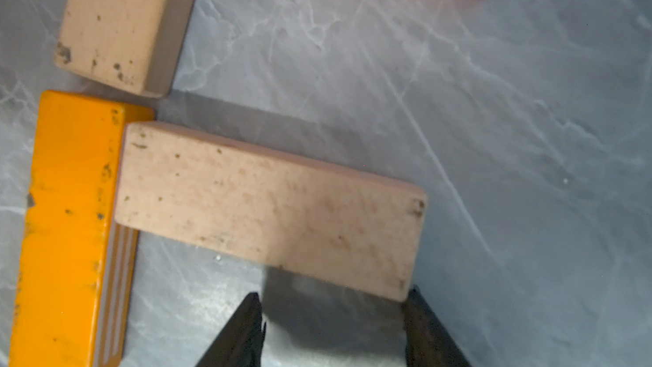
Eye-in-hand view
the wooden block @ [314, 218] size along longest axis: 9 cm
dist the wooden block @ [314, 218] to the yellow-orange block @ [76, 259]: 7 cm
camera depth of the yellow-orange block @ [76, 259]: 9 cm
